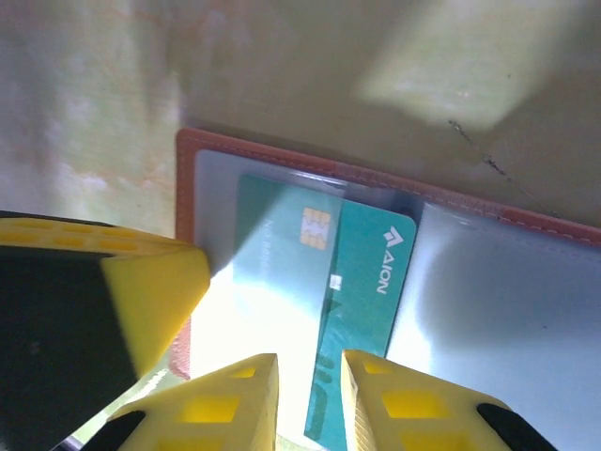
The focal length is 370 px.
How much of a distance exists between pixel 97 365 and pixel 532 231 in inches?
4.35

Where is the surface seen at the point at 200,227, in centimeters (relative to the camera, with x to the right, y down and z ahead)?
(-3.6, 0.1, 12.9)

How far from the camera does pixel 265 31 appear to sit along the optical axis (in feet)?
0.339

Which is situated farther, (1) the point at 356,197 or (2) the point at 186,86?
(2) the point at 186,86

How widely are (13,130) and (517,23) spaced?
0.218 m

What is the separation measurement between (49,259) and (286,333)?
7.0 centimetres

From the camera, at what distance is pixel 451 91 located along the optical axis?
8.5 centimetres

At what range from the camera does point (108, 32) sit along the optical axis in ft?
0.435

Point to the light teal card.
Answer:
(278, 282)

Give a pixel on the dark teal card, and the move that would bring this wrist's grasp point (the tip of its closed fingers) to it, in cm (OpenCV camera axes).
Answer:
[372, 310], offset (1.8, -1.3, 1.0)

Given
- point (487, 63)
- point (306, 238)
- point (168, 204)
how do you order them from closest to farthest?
point (487, 63)
point (306, 238)
point (168, 204)

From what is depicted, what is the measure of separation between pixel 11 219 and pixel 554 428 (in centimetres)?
16.3

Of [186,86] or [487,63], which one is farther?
[186,86]

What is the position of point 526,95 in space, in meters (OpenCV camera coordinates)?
(0.048, -0.028, 0.079)

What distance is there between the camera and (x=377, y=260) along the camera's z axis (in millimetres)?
97

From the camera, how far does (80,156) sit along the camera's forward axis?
161 millimetres

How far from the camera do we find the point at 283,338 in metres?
0.122

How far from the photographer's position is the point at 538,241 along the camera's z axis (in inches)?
3.23

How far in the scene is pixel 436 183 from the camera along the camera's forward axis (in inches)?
3.64
